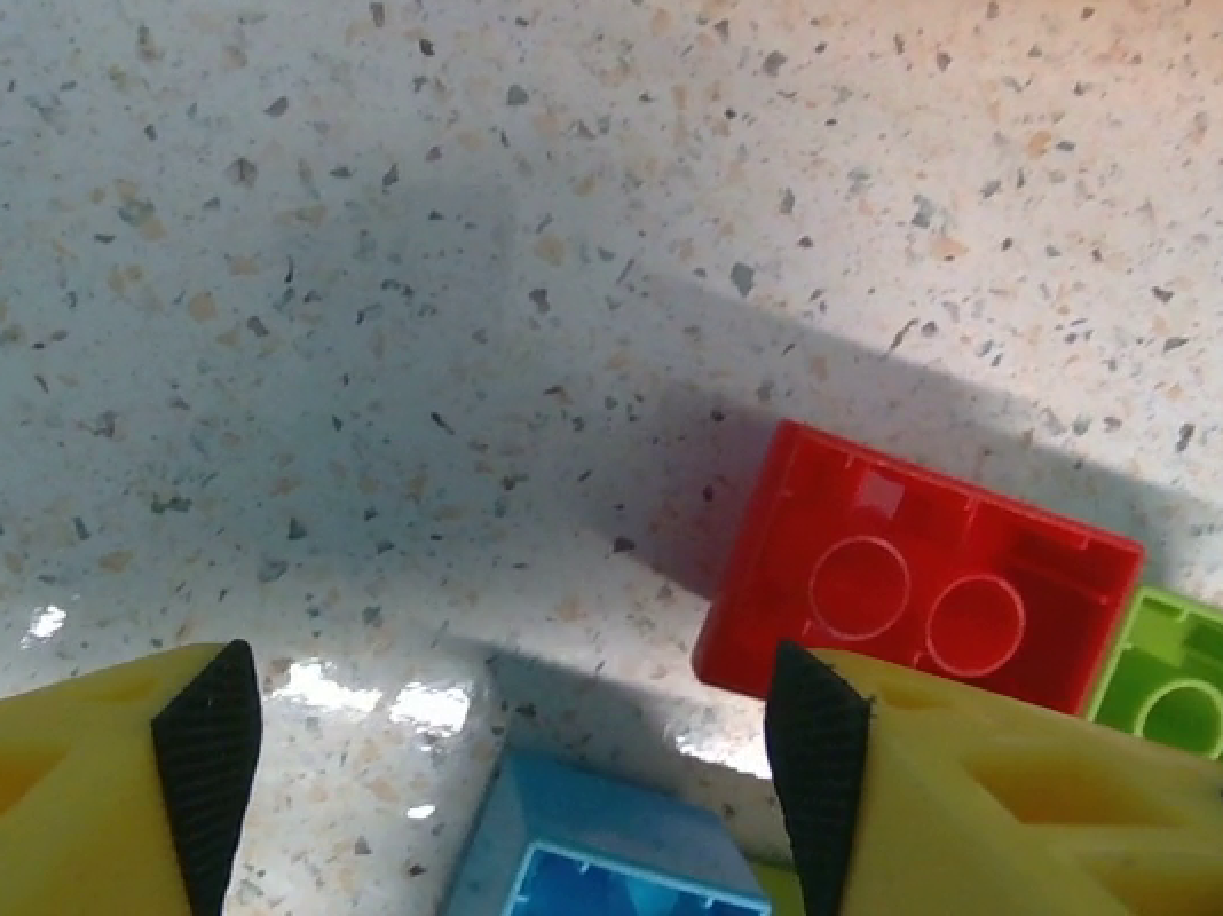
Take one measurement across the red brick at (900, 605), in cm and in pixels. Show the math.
Actual size ≈ 4.7 cm
Opposite edges: (730, 545), (1097, 675)
Size in the image = √((1097 − 730)² + (675 − 545)²) = 389 px
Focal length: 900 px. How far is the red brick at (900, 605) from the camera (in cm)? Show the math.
Depth = focal length × actual size / size in the image = 900 × 4.7 / 389 = 10.9 cm
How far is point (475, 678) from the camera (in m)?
0.12
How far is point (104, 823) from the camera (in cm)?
6.1
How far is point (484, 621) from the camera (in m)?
0.12
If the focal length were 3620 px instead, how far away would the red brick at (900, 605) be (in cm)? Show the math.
Depth = focal length × actual size / size in the image = 3620 × 4.7 / 389 = 43.7 cm
